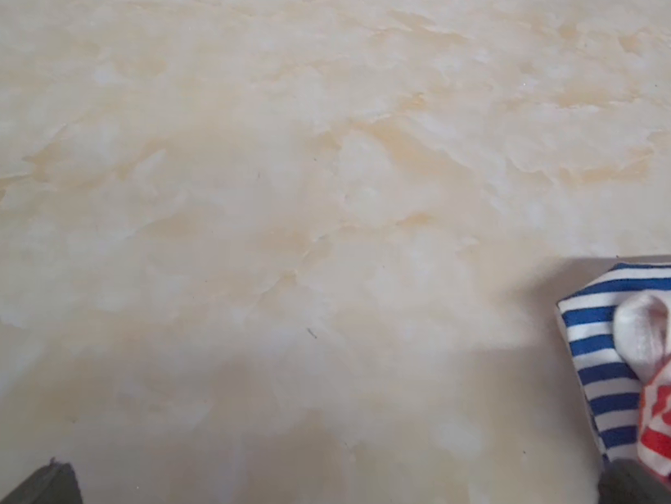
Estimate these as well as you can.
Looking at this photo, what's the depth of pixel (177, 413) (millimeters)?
Maybe 190 mm.
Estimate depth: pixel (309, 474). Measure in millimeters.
184 mm or so.
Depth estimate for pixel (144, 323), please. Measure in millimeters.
I'd say 207 mm.
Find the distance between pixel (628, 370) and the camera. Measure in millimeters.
I'd say 199 mm.
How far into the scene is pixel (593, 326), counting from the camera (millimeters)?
Around 205 mm.
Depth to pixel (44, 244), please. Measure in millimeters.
It's about 221 mm away.
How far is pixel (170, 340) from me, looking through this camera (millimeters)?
Estimated at 204 mm.
